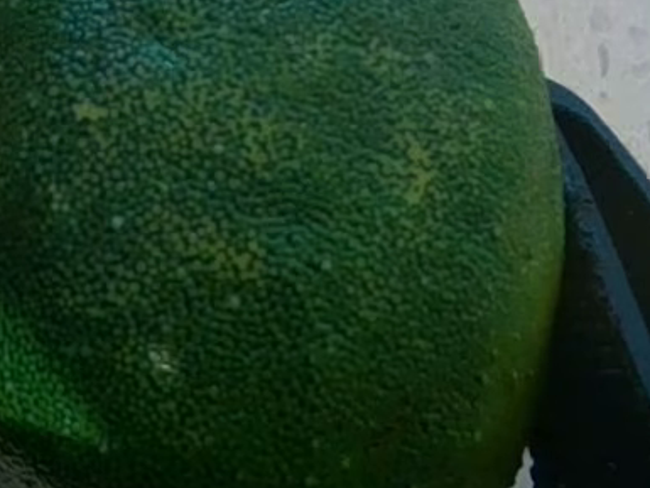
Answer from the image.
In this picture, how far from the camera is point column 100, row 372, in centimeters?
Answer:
Somewhere near 8.0 centimeters.
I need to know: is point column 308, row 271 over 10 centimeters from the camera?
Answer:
No
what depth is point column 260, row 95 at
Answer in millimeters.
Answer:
Depth: 80 millimeters.
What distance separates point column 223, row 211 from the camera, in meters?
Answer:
The depth is 0.079 meters.
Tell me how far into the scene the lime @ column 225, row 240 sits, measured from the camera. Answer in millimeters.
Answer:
The camera is 79 millimeters from the lime @ column 225, row 240.
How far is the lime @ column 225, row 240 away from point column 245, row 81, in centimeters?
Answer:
Approximately 1.2 centimeters.
